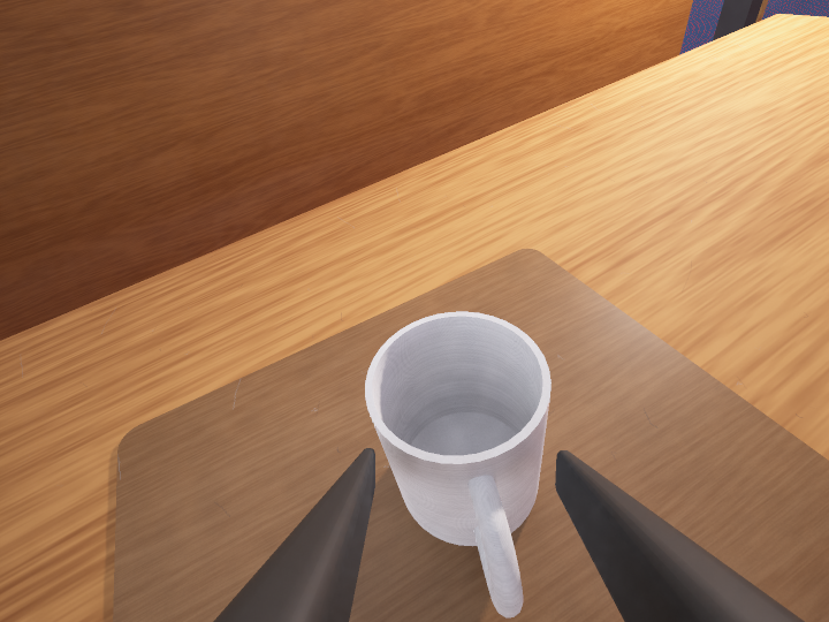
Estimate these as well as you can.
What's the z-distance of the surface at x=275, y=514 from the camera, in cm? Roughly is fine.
23 centimeters or so.
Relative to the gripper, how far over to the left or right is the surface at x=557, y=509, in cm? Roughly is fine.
Estimate: 5 centimeters right.
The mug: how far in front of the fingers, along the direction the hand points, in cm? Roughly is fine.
It's 9 centimeters.
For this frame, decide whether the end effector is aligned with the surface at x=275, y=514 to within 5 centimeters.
No.
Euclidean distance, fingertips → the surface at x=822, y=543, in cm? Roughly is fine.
That's about 16 centimeters.
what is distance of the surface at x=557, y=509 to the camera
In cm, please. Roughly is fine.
About 21 centimeters.
